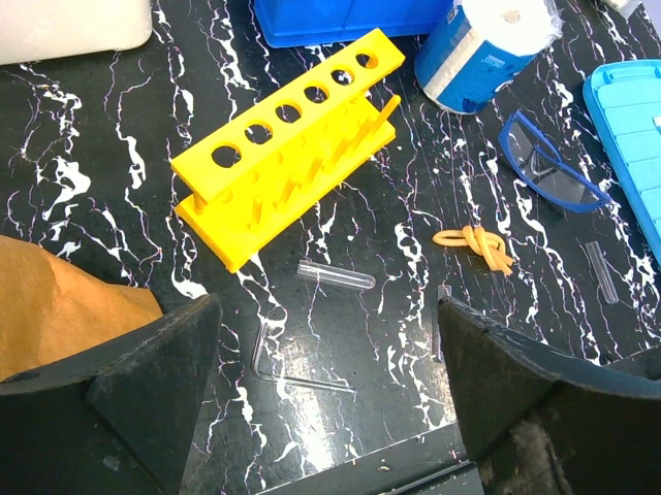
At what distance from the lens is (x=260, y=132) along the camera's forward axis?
1.339 feet

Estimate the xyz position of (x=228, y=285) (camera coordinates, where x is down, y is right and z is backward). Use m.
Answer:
(0.030, -0.092, -0.358)

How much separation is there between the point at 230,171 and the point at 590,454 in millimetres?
270

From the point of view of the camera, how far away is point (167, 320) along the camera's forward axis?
4.46 inches

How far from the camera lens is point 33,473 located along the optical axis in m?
0.061

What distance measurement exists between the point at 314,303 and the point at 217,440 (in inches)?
5.49

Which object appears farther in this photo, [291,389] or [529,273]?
[529,273]

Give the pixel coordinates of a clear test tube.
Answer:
(336, 275)

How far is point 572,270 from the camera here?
1.549ft

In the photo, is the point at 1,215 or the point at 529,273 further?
the point at 529,273

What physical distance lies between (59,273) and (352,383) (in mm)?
246

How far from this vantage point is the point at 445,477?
36.8 cm

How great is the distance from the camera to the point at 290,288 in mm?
373

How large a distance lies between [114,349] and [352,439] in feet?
1.000

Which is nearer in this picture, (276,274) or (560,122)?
(276,274)

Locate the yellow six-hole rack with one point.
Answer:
(289,156)

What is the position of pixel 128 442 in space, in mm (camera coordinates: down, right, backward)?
(40, -42, -83)

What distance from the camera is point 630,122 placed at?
56.3cm

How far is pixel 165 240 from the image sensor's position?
0.353m
